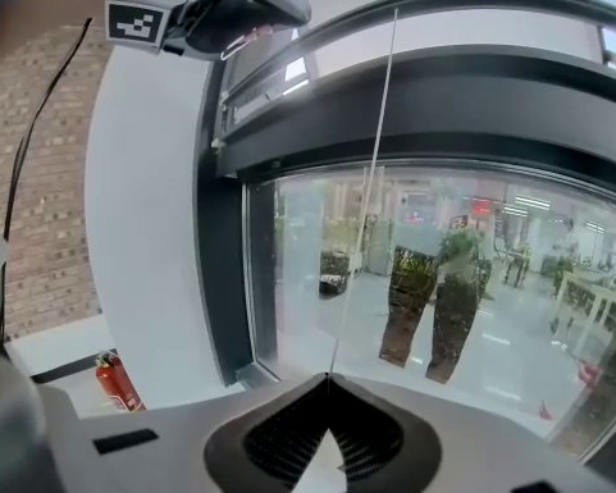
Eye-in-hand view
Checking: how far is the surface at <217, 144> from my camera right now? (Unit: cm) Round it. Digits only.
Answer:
43
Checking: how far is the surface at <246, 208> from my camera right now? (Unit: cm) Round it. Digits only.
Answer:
53
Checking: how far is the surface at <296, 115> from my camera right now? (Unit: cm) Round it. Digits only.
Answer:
27
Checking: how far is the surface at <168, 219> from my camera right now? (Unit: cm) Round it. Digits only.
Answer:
42
